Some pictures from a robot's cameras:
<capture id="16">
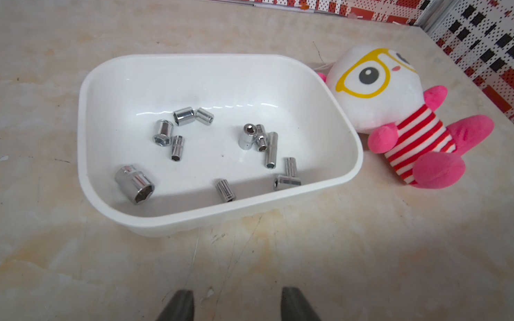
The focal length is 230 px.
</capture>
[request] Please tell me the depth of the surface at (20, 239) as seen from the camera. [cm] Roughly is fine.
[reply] 17 centimeters.
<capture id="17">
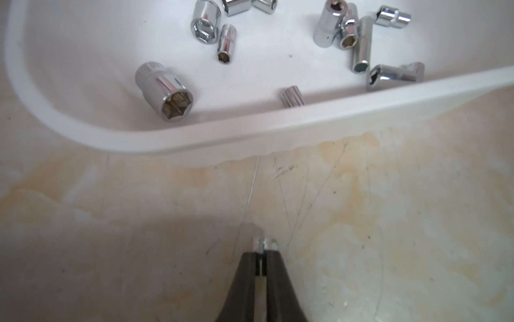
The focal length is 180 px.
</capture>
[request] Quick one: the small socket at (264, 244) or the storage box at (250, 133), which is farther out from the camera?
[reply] The small socket.
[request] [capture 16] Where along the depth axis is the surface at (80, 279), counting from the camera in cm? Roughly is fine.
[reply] 17 centimeters.
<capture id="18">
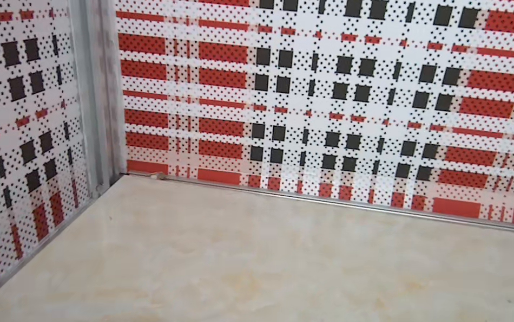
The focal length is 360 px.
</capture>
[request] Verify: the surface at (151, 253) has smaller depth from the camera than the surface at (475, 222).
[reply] Yes.
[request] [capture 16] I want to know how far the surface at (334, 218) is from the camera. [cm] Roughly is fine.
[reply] 27 centimeters.
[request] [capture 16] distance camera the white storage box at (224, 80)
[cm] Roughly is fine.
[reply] 28 centimeters.
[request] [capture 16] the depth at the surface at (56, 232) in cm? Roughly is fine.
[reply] 18 centimeters.
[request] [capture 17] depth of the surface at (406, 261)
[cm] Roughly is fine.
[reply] 11 centimeters.
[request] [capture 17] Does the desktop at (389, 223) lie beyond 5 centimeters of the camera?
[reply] Yes.
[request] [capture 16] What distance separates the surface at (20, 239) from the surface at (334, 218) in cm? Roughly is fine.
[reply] 29 centimeters.
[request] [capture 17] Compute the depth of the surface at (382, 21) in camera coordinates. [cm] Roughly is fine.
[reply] 16 centimeters.
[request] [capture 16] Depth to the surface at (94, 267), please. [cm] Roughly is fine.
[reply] 18 centimeters.
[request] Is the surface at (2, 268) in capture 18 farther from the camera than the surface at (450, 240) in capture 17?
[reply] Yes.
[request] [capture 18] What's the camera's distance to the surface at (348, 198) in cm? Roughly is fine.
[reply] 56 centimeters.
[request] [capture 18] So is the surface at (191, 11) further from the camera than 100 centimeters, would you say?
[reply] No.
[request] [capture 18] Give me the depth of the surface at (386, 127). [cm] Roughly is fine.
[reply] 52 centimeters.
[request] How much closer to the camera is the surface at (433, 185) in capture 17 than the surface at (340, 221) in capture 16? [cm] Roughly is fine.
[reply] 15 centimeters.
